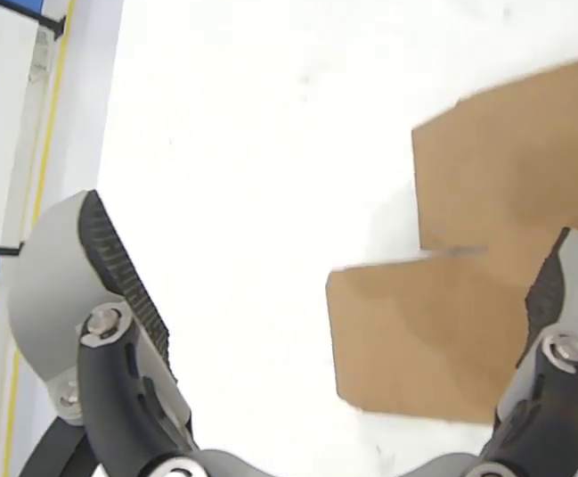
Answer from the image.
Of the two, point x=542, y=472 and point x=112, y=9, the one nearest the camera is point x=542, y=472.
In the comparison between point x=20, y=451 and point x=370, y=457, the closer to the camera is point x=370, y=457.
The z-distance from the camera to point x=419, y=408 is 22cm.
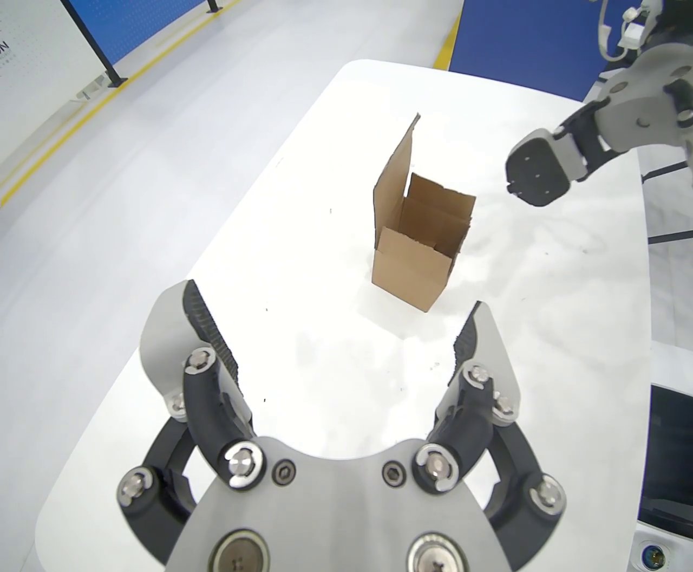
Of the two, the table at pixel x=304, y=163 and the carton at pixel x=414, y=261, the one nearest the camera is the carton.
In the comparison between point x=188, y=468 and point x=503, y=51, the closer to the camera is point x=188, y=468.
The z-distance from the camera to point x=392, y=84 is 51cm.
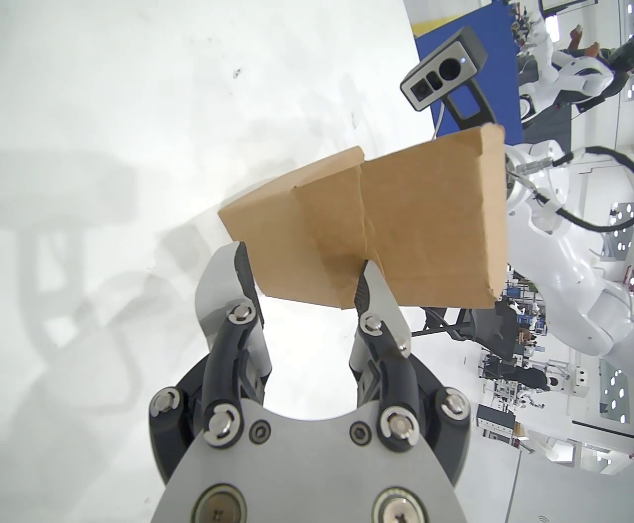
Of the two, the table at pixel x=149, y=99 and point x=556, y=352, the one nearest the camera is the table at pixel x=149, y=99.
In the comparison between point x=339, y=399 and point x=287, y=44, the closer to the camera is point x=287, y=44.
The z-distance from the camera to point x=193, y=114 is 16cm.
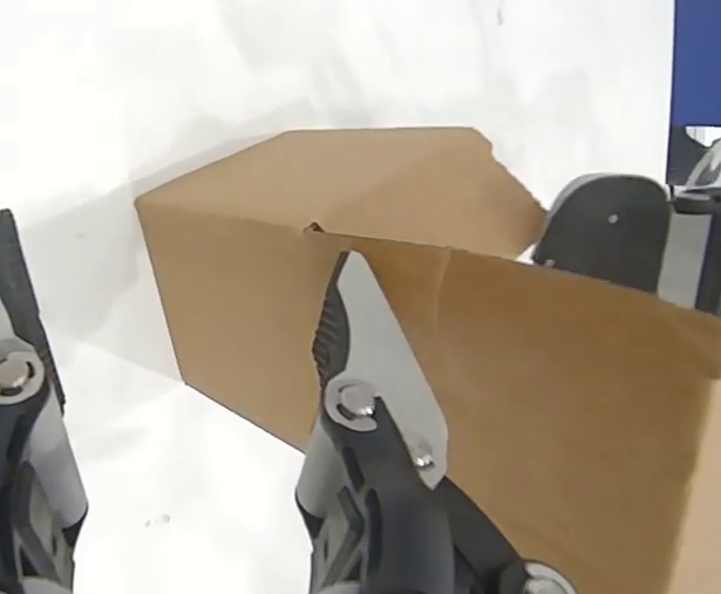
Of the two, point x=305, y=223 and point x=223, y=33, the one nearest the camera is point x=305, y=223.
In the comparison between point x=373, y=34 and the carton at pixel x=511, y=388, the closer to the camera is the carton at pixel x=511, y=388.
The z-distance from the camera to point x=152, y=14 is 17cm.
